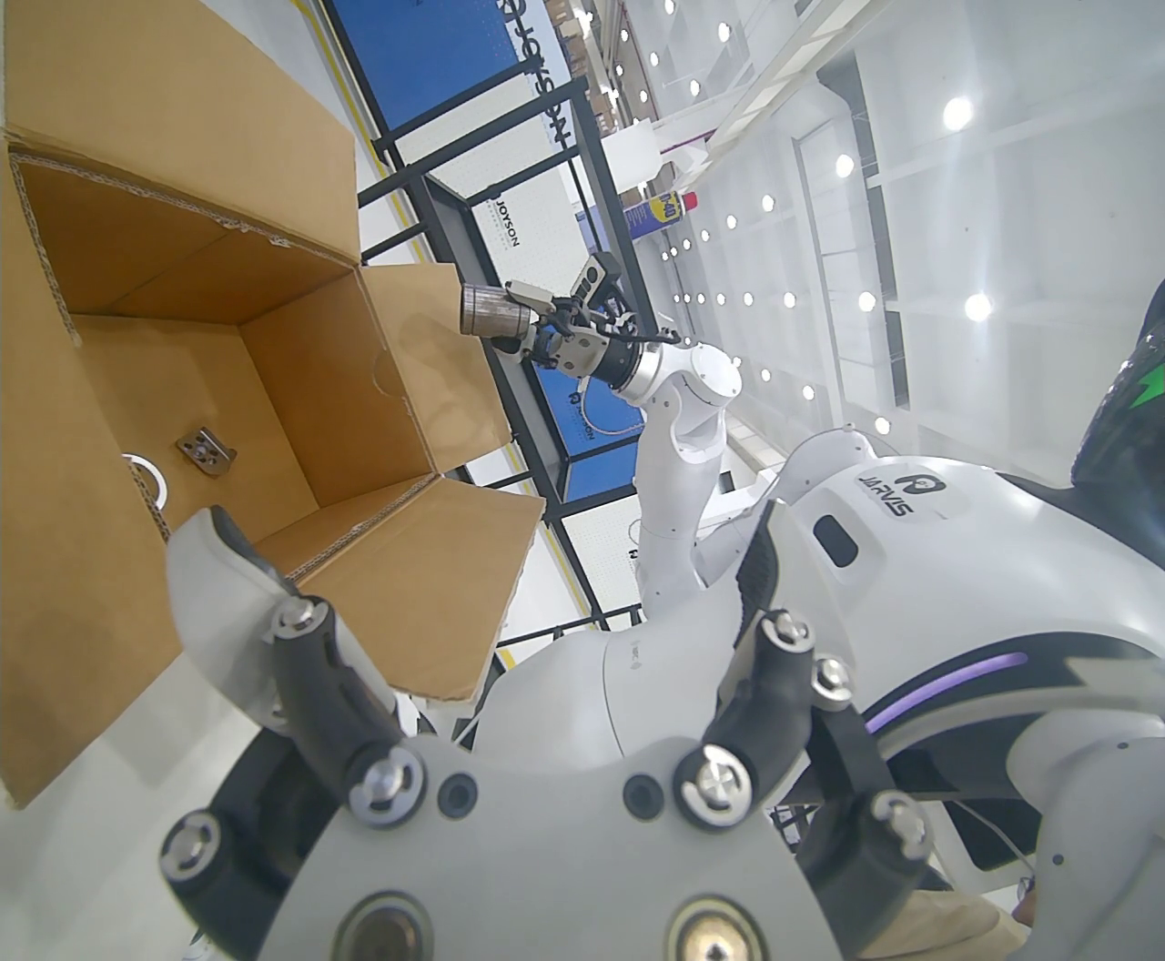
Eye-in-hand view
To end up at the box at x=187, y=281, should the cylinder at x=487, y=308 be nudged left or right?
left
Looking at this image, is the cylinder too wide for a gripper whose fingers open to 10 cm? Yes or no?
no
